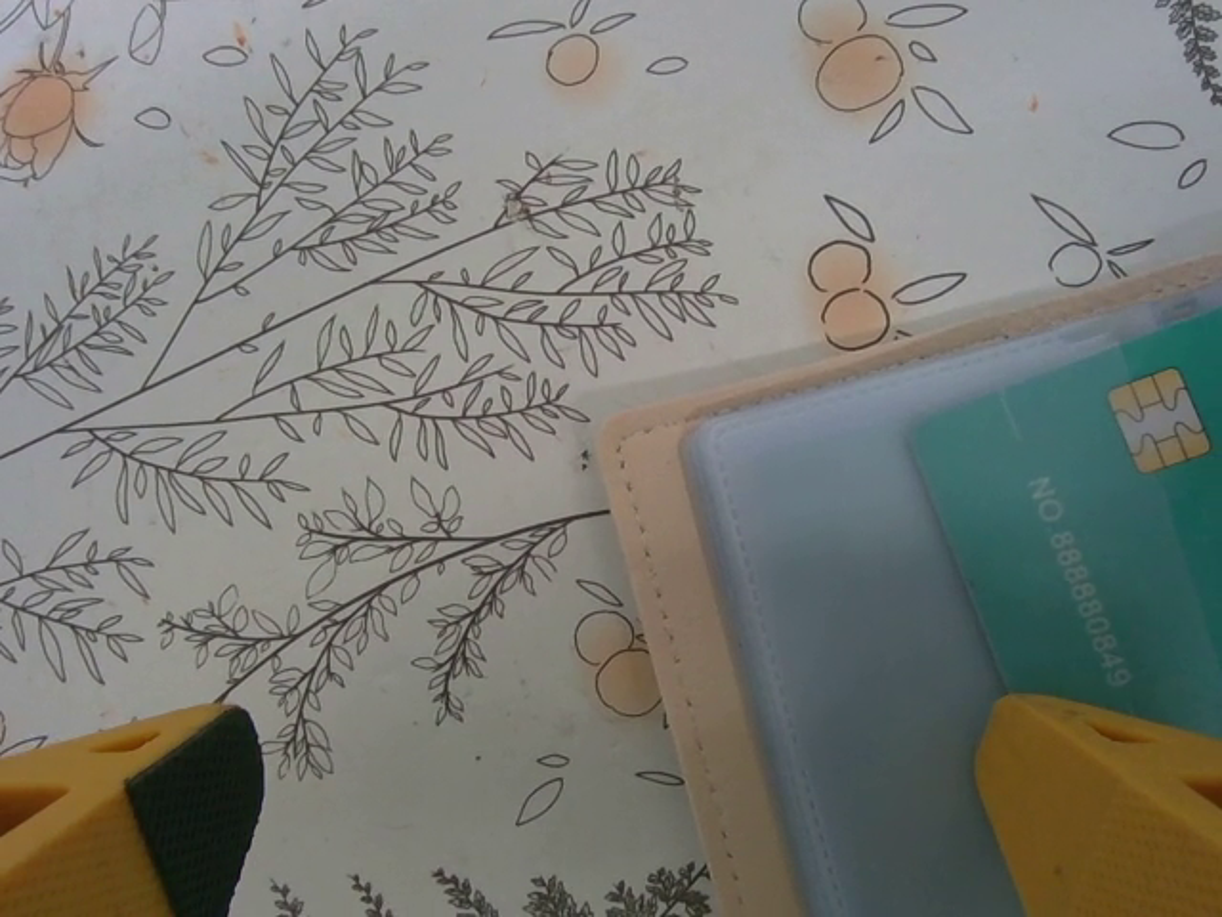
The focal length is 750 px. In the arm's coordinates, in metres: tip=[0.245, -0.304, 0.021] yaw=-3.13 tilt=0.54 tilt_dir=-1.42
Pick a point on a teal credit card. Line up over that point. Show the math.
Teal credit card: pixel (1075, 482)
Spot straight below the gripper: (627, 709)
Gap right in the image ≈ 0.060 m
Gap up in the image ≈ 0.030 m
Image right, in the arm's axes = (cos(yaw), sin(yaw)) = (cos(-3.13), sin(-3.13)) = (-1.000, -0.012)
Image up, in the arm's axes = (-sin(yaw), cos(yaw)) = (0.012, -1.000)
Move = gap right × image right + gap up × image up = 0.060 × (-1.000, -0.012) + 0.030 × (0.012, -1.000) = (-0.060, -0.031) m
Target = tip + move = (0.245, -0.304) + (-0.060, -0.031) = (0.185, -0.335) m
Length of the move = √((-0.060)² + (-0.031)²) = 0.068 m
Lined up before the move (within 0.02 m)? 0.068 ≥ 0.02, so no
